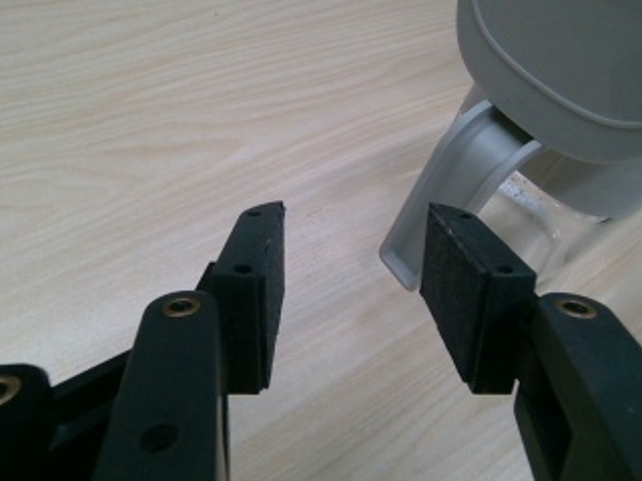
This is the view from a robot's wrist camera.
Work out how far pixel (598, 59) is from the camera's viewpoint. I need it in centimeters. Roughly 10.2 centimeters from the viewpoint.
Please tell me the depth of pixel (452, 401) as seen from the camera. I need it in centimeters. It's about 16.8 centimeters away.
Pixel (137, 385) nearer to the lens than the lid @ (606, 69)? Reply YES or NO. YES
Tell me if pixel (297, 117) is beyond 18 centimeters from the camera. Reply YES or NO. YES
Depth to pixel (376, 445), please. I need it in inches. It's about 6.1 inches away.
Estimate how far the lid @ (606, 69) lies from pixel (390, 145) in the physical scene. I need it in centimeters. I get 15.4 centimeters.
